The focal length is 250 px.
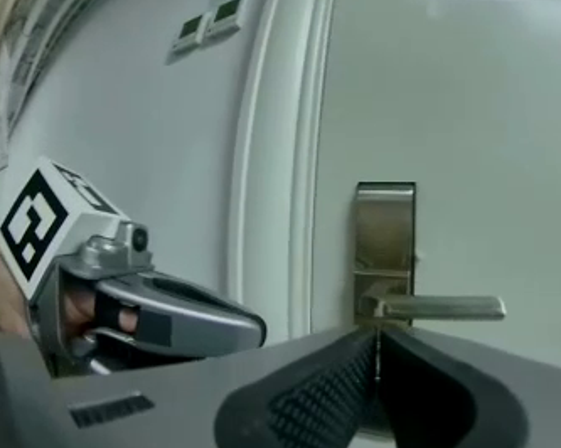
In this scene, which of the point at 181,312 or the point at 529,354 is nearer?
the point at 181,312

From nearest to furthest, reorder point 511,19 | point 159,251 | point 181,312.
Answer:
point 181,312 → point 511,19 → point 159,251

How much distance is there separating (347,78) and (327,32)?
9.7 cm

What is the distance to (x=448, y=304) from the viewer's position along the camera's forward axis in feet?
0.597

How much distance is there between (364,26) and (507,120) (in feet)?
0.804

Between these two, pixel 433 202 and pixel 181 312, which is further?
pixel 433 202

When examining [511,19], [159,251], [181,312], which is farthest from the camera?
[159,251]

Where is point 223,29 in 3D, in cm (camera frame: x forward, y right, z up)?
(43.0, -13.6, 36.2)

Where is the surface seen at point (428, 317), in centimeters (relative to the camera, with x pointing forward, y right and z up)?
(19.2, 12.4, -8.7)

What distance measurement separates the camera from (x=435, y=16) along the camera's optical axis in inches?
9.12

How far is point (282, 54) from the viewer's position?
339 millimetres

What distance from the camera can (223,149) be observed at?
0.411m

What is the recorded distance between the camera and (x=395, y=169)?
0.267 m

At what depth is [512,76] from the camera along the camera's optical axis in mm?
181

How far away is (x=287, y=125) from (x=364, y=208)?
0.514 feet

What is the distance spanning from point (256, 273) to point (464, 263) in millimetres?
257

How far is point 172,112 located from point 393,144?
0.445 metres

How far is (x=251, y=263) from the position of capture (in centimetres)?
34.9

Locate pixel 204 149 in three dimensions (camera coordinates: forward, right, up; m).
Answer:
(0.437, -0.132, 0.123)

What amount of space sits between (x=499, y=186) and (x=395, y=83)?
184 mm

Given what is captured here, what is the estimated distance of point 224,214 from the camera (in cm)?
40.2

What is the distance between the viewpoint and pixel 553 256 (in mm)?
164

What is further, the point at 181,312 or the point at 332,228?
the point at 332,228
